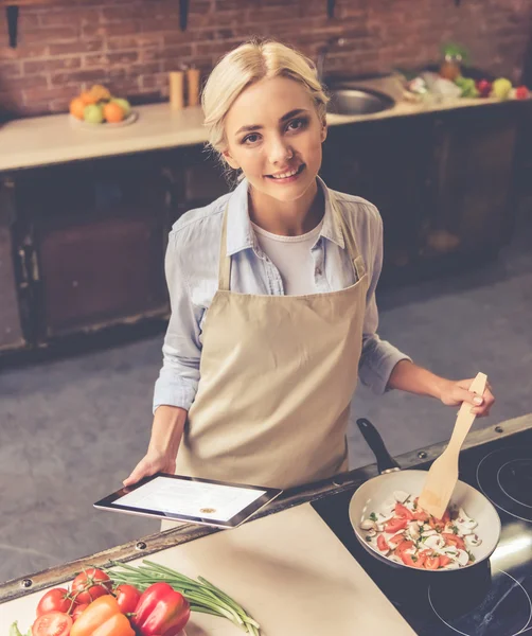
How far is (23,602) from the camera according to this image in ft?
4.64

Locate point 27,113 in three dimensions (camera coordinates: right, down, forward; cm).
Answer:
(-121, -104, 412)

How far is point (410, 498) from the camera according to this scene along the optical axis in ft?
5.55

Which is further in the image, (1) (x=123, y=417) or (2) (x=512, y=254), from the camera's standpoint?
(2) (x=512, y=254)

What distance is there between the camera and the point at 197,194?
3.98 m

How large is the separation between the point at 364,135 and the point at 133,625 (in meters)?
3.40

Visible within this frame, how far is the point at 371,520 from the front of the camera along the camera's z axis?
5.30 ft

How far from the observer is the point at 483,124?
458cm

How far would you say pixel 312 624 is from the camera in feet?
4.59

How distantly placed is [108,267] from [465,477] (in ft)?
8.38

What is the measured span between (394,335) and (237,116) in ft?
9.48

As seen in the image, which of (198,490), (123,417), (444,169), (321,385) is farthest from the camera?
(444,169)

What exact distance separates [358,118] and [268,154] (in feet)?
9.12

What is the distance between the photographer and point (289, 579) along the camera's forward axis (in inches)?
58.5

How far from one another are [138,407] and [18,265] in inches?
33.5

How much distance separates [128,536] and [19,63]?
7.86 feet

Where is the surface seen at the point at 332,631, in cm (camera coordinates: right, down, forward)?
(11, 54, 139)

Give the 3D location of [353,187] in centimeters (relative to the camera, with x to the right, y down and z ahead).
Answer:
(47, -71, 438)

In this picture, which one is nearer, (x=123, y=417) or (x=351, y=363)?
(x=351, y=363)

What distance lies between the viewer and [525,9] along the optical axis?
210 inches

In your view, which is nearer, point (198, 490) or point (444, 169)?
point (198, 490)

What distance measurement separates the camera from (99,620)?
1201 millimetres

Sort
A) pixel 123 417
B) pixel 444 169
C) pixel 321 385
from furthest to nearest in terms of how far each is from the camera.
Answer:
pixel 444 169
pixel 123 417
pixel 321 385
